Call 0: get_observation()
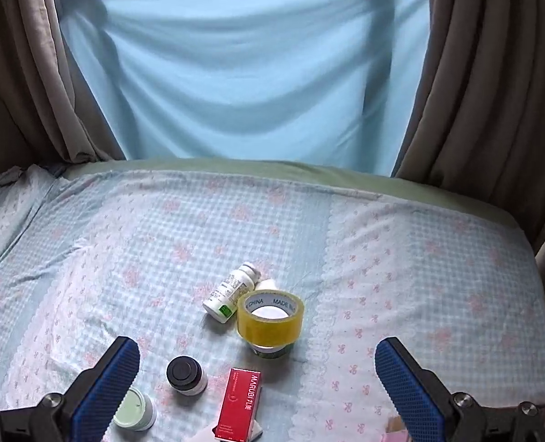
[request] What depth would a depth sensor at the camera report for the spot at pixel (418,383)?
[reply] 75 mm from the camera.
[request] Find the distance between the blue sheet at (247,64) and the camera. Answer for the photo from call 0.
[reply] 779 mm from the camera.
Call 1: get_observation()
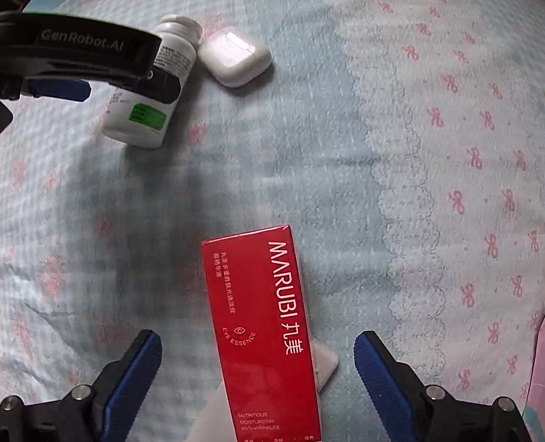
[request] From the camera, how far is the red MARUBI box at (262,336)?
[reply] Maybe 111 mm.
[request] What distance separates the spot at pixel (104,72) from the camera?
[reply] That's 86 mm.
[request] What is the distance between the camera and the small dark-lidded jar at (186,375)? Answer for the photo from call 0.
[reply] It's roughly 335 mm from the lens.
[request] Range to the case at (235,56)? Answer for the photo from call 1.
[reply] Depth: 174 mm.
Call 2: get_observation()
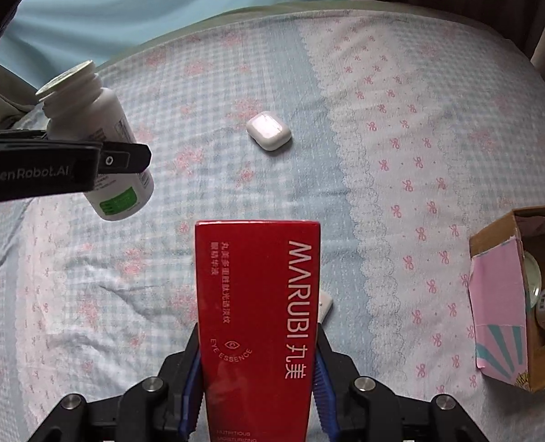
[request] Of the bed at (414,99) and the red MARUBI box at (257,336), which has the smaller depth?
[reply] The red MARUBI box is closest.
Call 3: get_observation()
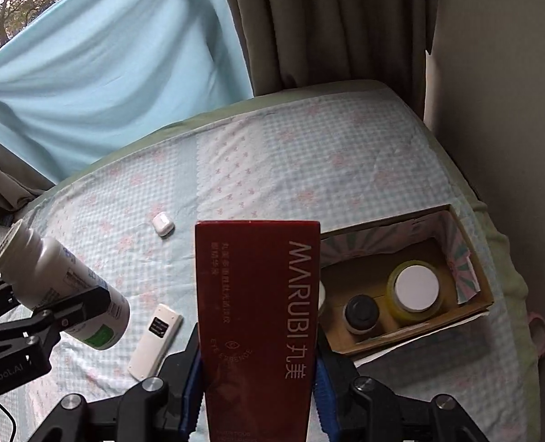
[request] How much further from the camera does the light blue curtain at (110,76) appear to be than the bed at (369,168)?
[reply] 247 mm more distance.
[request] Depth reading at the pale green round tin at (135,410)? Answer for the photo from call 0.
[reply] Somewhere near 298 mm.
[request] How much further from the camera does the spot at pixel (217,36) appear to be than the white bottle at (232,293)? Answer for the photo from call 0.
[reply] Roughly 288 mm farther from the camera.
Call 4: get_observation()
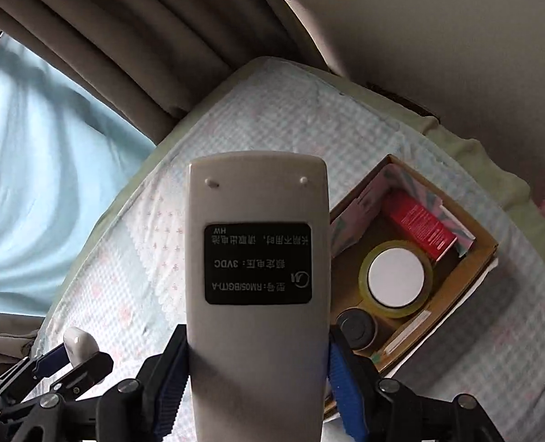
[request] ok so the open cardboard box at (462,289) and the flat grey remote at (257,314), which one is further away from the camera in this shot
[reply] The more distant is the open cardboard box.
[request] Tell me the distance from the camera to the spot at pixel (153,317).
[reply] Roughly 516 mm.
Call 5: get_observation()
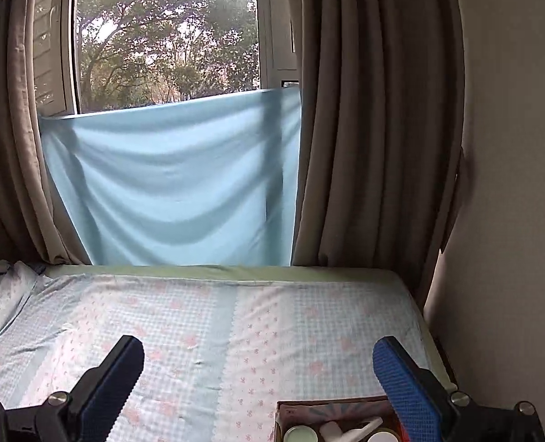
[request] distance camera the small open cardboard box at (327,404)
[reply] The camera is 450 mm from the small open cardboard box at (327,404).
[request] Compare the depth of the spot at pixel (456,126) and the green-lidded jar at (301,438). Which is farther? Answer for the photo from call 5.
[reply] The spot at pixel (456,126) is the more distant one.
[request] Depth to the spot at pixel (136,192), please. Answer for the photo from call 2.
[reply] Depth: 165 mm.
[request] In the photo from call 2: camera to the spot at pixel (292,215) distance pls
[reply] Approximately 322 mm.
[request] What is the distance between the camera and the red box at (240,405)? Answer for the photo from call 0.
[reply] Depth: 297 mm.
